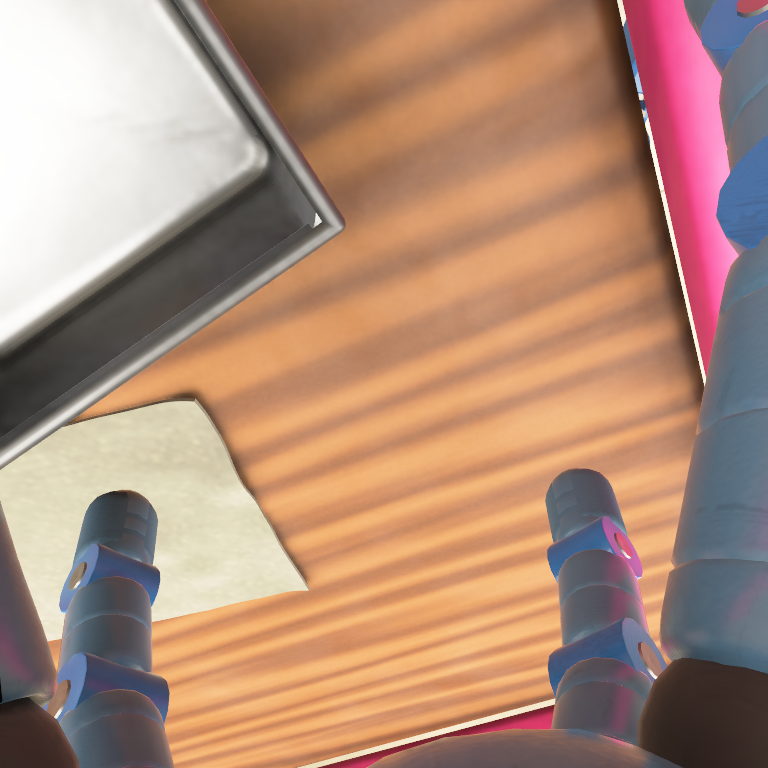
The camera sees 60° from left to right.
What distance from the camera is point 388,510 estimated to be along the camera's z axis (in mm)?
274

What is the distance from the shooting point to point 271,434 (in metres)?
0.24

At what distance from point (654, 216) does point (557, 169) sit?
0.116ft

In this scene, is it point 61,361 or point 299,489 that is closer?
point 61,361

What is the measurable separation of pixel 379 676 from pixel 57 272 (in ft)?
0.97

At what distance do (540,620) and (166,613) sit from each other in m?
0.19

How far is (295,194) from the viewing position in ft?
0.48

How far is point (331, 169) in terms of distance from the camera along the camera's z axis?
17.5cm

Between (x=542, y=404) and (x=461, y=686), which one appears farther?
(x=461, y=686)

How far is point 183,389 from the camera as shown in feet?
0.73

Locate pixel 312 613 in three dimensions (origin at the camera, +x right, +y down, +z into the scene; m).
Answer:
(-0.035, 0.112, 0.324)

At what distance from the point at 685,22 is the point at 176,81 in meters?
0.11

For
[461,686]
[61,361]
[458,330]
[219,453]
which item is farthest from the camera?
[461,686]

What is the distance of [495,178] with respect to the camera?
180 millimetres

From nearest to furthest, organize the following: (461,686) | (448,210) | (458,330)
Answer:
(448,210) → (458,330) → (461,686)

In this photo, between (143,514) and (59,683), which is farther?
(143,514)

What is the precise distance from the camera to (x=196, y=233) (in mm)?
165

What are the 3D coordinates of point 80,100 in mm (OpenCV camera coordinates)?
(-68, -63, 148)

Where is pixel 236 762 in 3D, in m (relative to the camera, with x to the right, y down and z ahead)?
(-0.099, 0.254, 0.445)

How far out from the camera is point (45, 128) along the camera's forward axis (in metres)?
0.15

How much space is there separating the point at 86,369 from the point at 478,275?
0.372 ft

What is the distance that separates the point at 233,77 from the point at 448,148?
76mm

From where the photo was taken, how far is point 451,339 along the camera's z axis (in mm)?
216
